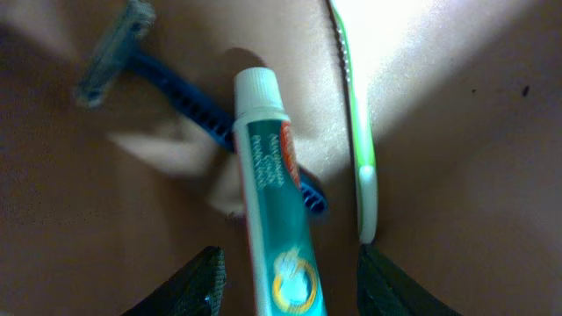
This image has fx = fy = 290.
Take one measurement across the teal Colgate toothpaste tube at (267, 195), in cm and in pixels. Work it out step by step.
Real size ≈ 1.8 cm
Opposite edges: (244, 200), (298, 189)
Size in pixels = √((298 - 244)² + (200 - 189)²) = 55 px
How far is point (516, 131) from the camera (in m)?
0.123
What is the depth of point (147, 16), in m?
0.100
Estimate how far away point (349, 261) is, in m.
0.164
